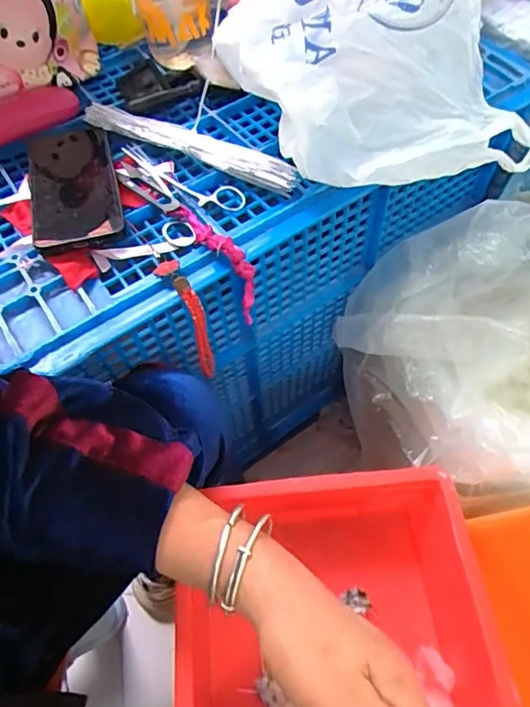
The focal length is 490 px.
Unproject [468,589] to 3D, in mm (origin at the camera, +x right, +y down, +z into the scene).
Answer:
(173, 201, 412)

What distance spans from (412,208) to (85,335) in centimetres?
39.2

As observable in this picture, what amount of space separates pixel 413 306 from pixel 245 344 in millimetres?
197

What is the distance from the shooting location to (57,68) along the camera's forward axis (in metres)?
0.536

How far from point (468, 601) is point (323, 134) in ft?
1.393

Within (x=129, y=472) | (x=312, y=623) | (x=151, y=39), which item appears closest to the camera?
(x=312, y=623)

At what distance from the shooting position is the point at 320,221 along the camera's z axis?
1.550ft

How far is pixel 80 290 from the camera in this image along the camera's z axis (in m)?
0.408

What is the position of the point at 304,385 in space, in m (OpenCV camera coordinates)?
(0.066, 0.051, 0.797)

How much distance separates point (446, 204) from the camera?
61.0cm

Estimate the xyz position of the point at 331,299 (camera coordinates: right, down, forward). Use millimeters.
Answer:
(84, -68, 612)

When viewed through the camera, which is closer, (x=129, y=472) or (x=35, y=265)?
(x=129, y=472)

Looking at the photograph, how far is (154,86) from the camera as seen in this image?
1.788 feet

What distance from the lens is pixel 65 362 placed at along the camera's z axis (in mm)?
384

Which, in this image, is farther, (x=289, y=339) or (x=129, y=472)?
(x=289, y=339)

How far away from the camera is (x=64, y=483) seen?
31.7 cm

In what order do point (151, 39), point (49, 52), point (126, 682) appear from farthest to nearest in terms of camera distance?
1. point (126, 682)
2. point (151, 39)
3. point (49, 52)

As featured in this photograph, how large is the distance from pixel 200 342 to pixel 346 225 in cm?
19.8

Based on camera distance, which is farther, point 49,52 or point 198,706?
point 49,52

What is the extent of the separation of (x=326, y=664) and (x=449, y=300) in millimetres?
428

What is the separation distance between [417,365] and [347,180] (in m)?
0.229

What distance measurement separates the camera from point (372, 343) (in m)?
0.537

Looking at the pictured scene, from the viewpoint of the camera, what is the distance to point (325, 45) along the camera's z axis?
41.4 centimetres
